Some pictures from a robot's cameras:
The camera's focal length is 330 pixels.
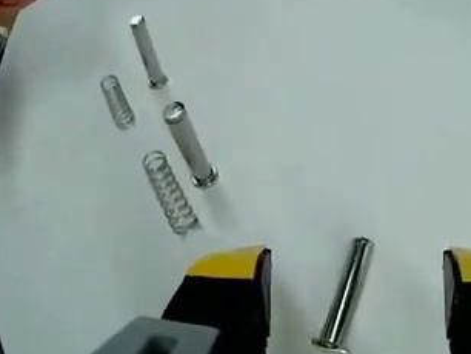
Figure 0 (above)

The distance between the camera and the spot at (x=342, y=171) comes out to nineteen centimetres.
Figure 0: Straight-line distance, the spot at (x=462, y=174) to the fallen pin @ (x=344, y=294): eleven centimetres.
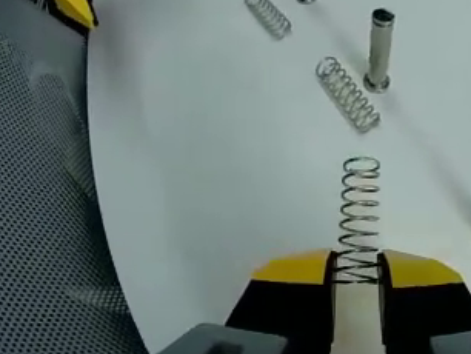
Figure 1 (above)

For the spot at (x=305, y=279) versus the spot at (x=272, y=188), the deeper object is the spot at (x=272, y=188).
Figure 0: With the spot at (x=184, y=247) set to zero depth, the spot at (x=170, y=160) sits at four centimetres.
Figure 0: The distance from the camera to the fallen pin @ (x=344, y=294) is fifteen centimetres.
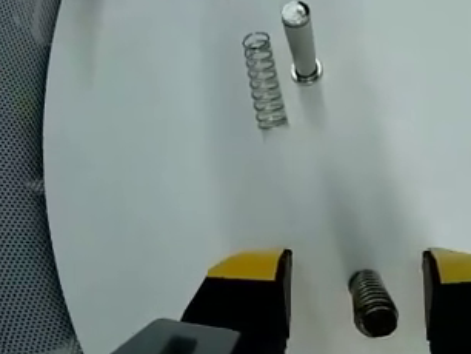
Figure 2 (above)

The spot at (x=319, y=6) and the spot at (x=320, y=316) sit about eighteen centimetres from each other.
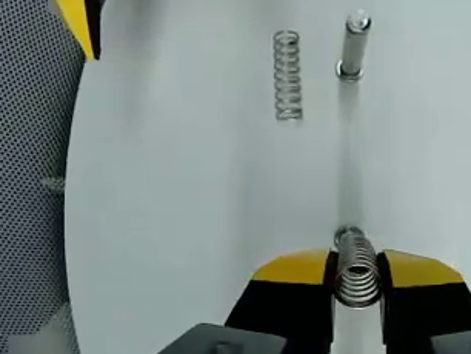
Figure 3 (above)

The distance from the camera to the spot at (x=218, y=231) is nineteen centimetres.
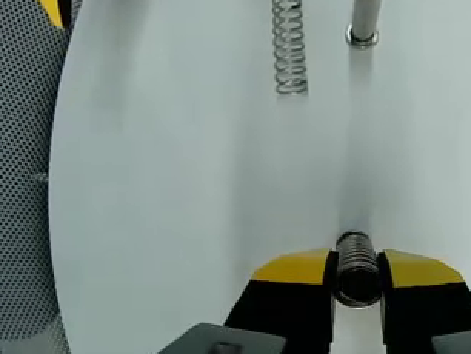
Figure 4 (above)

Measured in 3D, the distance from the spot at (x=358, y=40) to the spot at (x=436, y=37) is five centimetres.
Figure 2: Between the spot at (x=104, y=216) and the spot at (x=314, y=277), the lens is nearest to the spot at (x=314, y=277).
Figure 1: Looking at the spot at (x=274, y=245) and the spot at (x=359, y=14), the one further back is the spot at (x=359, y=14).
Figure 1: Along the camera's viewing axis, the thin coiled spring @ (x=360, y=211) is seventeen centimetres out.
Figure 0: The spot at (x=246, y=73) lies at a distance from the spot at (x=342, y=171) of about twelve centimetres.
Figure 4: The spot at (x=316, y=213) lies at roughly fifteen centimetres from the camera.
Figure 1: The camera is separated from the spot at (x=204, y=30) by twenty-six centimetres.
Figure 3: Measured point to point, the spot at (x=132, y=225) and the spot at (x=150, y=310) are five centimetres apart.
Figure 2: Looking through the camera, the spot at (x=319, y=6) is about eighteen centimetres away.
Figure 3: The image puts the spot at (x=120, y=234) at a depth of twenty-one centimetres.
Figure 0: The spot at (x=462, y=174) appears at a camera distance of seventeen centimetres.
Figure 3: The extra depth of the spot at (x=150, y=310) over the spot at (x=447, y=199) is three centimetres.
